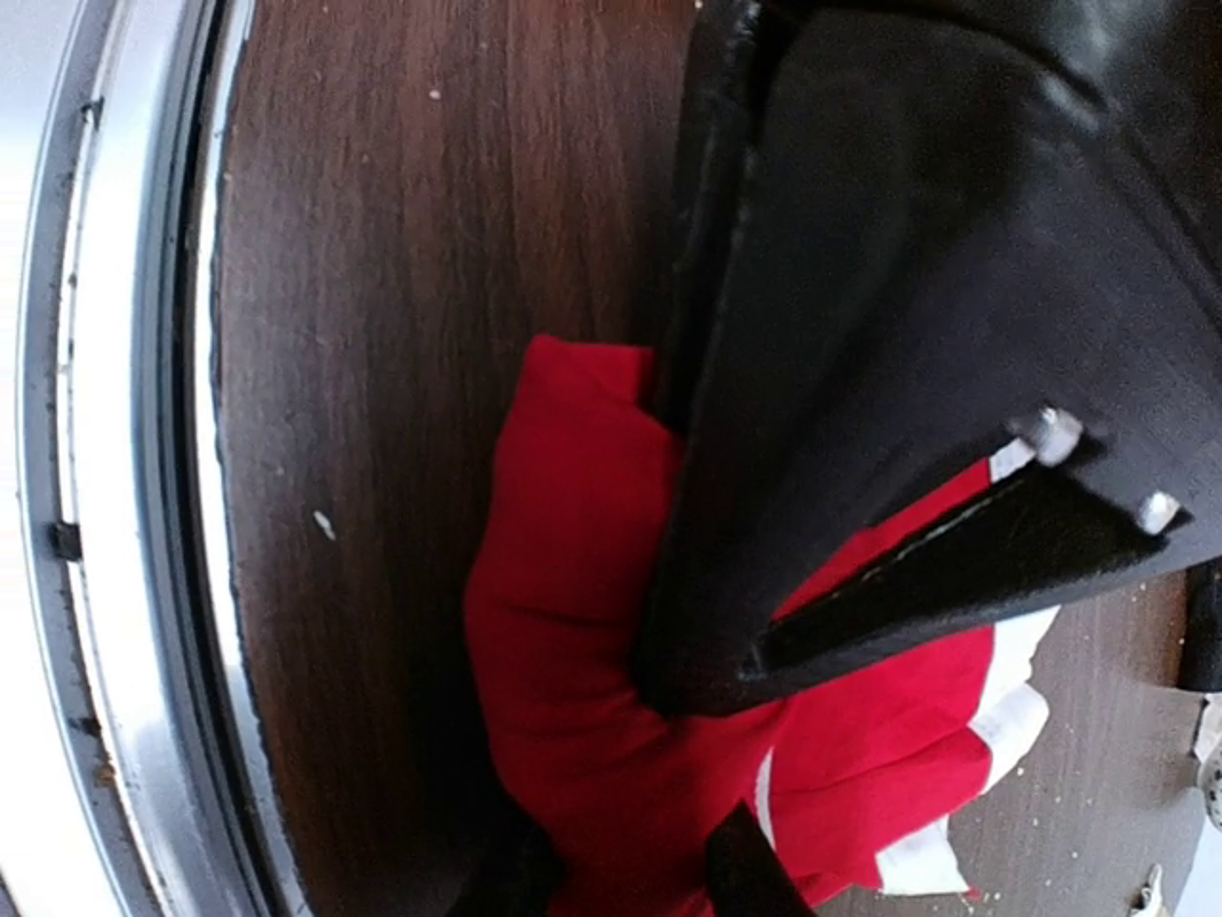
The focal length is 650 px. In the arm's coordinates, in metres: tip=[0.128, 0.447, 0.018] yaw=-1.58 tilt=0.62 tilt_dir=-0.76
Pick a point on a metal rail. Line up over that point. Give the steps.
Metal rail: pixel (134, 575)
Spot straight below the gripper: (602, 778)
Gap right in the image ≈ -0.070 m
Gap up in the image ≈ 0.038 m
Image right, in the arm's axes = (cos(yaw), sin(yaw)) = (cos(-1.58), sin(-1.58)) = (-0.009, -1.000)
Image up, in the arm's axes = (-sin(yaw), cos(yaw)) = (1.000, -0.009)
Move = gap right × image right + gap up × image up = -0.070 × (-0.009, -1.000) + 0.038 × (1.000, -0.009) = (0.039, 0.070) m
Goal = tip + move = (0.128, 0.447) + (0.039, 0.070) = (0.167, 0.517) m
Length of the move = √(0.039² + 0.070²) = 0.080 m
Lined up before the move (within 0.02 m)? 0.080 ≥ 0.02, so no
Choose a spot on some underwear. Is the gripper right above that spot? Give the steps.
Underwear: pixel (575, 652)
Spot straight below the gripper: (602, 778)
Gap right in the image ≈ -0.014 m
Gap up in the image ≈ 0.031 m
Image right, in the arm's axes = (cos(yaw), sin(yaw)) = (cos(-1.58), sin(-1.58)) = (-0.009, -1.000)
Image up, in the arm's axes = (-sin(yaw), cos(yaw)) = (1.000, -0.009)
Move = gap right × image right + gap up × image up = -0.014 × (-0.009, -1.000) + 0.031 × (1.000, -0.009) = (0.031, 0.014) m
Goal = tip + move = (0.128, 0.447) + (0.031, 0.014) = (0.159, 0.461) m
Length of the move = √(0.031² + 0.014²) = 0.034 m
Lined up (within 0.02 m)? 0.034 ≥ 0.02, so no
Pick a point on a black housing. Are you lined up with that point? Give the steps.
Black housing: pixel (898, 287)
Spot straight below the gripper: (602, 778)
Gap right in the image ≈ -0.017 m, after correcting for the viewing angle (in raw pixels, the point is right of the landing spot)
Gap up in the image ≈ 0.060 m
Image right, in the arm's axes = (cos(yaw), sin(yaw)) = (cos(-1.58), sin(-1.58)) = (-0.009, -1.000)
Image up, in the arm's axes = (-sin(yaw), cos(yaw)) = (1.000, -0.009)
Move = gap right × image right + gap up × image up = -0.017 × (-0.009, -1.000) + 0.060 × (1.000, -0.009) = (0.060, 0.016) m
Goal = tip + move = (0.128, 0.447) + (0.060, 0.016) = (0.188, 0.463) m
Length of the move = √(0.060² + 0.016²) = 0.062 m
Lined up (within 0.02 m)? 0.062 ≥ 0.02, so no
